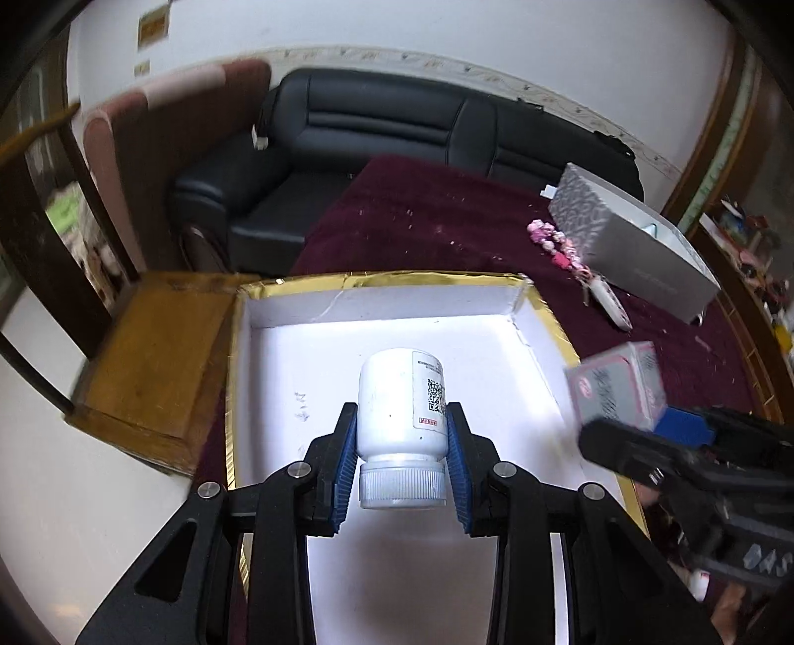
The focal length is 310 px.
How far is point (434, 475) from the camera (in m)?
0.090
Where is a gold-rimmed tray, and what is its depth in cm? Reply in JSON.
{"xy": [541, 303], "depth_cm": 23.2}
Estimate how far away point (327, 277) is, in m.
0.201
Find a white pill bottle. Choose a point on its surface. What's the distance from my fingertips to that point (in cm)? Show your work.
Where the fingertips would meet: at (398, 414), depth ≈ 13.1 cm
White pill bottle: at (397, 396), depth ≈ 9.9 cm
Ahead = object depth - fingertip depth = 9.9 - 13.1 = -3.2 cm
Right of the fingertips ≈ 0.0 cm
Down from the fingertips ≈ -1.4 cm
Straight-line distance = √(ahead² + right² + down²) = √((-3.2)² + 0.0² + (-1.4)²) = 3.5 cm
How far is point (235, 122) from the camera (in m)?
0.930
